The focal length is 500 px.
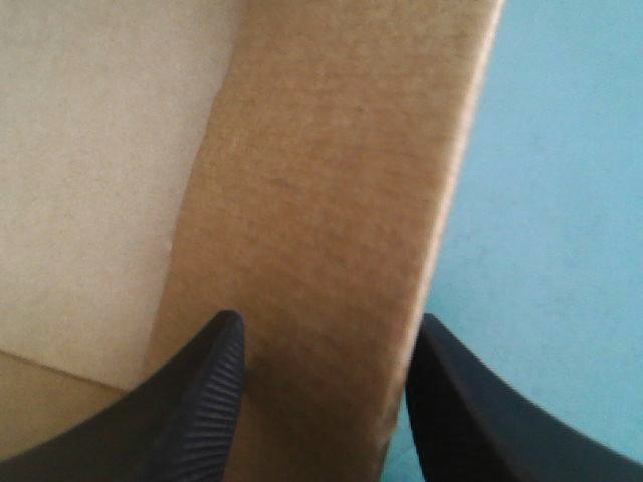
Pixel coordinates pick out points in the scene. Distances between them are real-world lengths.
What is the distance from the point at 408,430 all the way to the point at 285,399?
3.59 inches

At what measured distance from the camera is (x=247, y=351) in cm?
13.8

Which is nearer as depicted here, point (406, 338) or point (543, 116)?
point (406, 338)

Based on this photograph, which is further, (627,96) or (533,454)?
(627,96)

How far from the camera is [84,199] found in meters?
0.197

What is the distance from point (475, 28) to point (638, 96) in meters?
0.138

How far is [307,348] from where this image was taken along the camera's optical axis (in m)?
0.120

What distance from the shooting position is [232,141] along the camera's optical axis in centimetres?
17.5

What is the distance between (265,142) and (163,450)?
0.106m

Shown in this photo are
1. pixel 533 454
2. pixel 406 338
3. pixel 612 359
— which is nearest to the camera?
pixel 533 454

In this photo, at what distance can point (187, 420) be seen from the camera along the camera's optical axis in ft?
0.252

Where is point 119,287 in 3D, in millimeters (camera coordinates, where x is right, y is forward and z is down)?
(-80, 197, 28)

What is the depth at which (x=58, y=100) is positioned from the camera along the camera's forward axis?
198 mm

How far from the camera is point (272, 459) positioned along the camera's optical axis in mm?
122

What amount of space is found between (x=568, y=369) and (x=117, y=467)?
0.183 meters

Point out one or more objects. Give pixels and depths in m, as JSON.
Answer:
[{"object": "wall", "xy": [332, 201], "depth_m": 0.124}]

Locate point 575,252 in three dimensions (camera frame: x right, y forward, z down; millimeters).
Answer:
(100, 197, 14)

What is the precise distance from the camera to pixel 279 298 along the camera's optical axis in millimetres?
132
